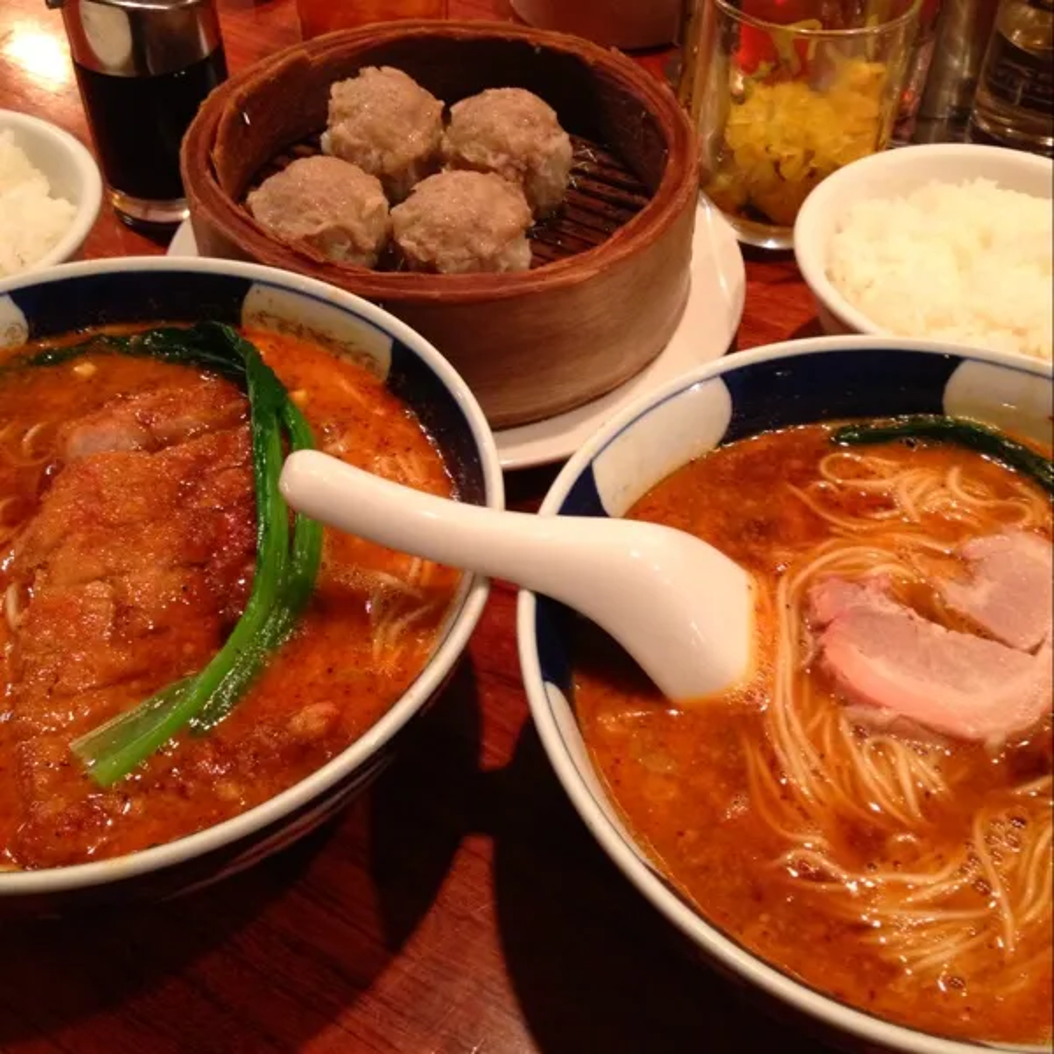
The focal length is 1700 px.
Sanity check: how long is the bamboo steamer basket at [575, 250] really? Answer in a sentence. The estimated length of the bamboo steamer basket at [575, 250] is 183 millimetres.
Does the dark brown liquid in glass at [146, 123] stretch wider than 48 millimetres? yep
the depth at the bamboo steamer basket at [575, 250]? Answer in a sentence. Measured from the camera, the bamboo steamer basket at [575, 250] is 642 millimetres away.
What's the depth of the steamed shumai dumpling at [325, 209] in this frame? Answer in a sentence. The steamed shumai dumpling at [325, 209] is at a depth of 590 millimetres.
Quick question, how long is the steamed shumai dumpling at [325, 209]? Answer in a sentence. The span of the steamed shumai dumpling at [325, 209] along its longest direction is 49 millimetres.
